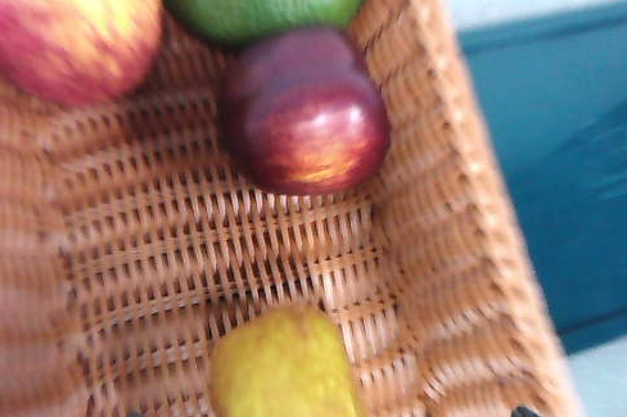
Prompt: How wide does the dark red apple near (x=306, y=110) measure?
Response: 6.0 cm or so.

Prompt: Given the yellowish-brown fruit near (x=289, y=413) and the green fruit near (x=264, y=1), return the one closer to the camera.
Response: The yellowish-brown fruit.

Prompt: Tell me how far it is between the red-yellow apple near (x=53, y=31) and the dark red apple near (x=306, y=110).
Response: Roughly 8.7 cm.

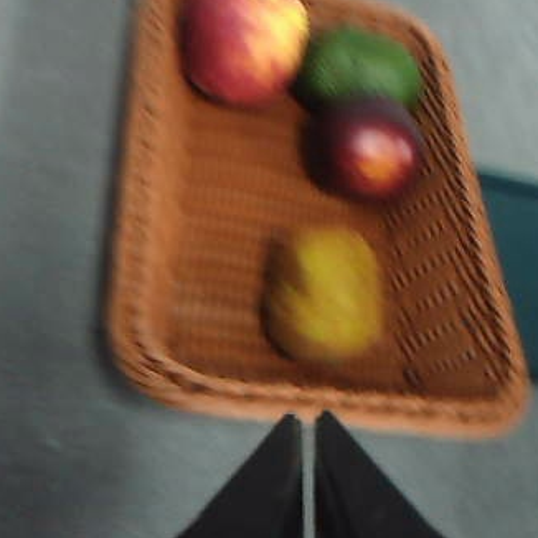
Prompt: How wide does the yellow-brown fruit near (x=325, y=291) measure?
Response: 5.7 cm or so.

Prompt: Given the green fruit near (x=358, y=66) and the yellow-brown fruit near (x=325, y=291), return the one closer to the camera.
Response: The yellow-brown fruit.

Prompt: Tell me how far it is between the yellow-brown fruit near (x=325, y=291) and the green fruit near (x=358, y=66).
Response: Roughly 16.5 cm.

